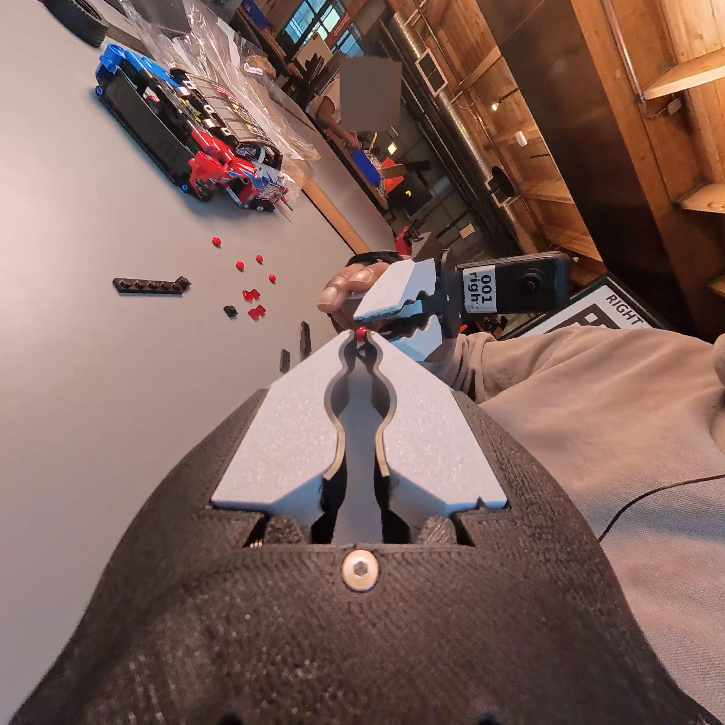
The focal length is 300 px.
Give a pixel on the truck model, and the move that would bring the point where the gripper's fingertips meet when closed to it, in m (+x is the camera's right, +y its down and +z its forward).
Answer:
(188, 133), offset (-0.154, -0.188, 0.117)

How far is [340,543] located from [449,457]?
153mm

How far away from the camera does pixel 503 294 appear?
25.2 cm

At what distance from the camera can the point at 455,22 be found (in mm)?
4786

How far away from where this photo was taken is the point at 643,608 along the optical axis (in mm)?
179

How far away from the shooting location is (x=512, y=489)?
0.067 metres

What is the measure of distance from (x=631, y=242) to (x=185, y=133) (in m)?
5.109

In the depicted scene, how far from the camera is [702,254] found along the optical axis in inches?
136.83

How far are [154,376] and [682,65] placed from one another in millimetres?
4687

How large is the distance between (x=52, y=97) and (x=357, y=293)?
0.260m

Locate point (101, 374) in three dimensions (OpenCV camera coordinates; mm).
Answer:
(-119, 5, 139)

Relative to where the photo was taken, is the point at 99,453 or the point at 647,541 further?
the point at 647,541

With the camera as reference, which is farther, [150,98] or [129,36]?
[129,36]

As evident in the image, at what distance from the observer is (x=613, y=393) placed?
296 mm

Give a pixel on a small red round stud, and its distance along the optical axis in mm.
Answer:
(361, 333), 135 mm

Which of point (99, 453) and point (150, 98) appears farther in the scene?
point (150, 98)

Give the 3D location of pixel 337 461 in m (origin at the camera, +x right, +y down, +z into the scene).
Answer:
(-0.006, 0.024, 0.073)

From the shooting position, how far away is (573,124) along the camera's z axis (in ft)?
10.863

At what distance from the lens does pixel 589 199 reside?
3789 mm
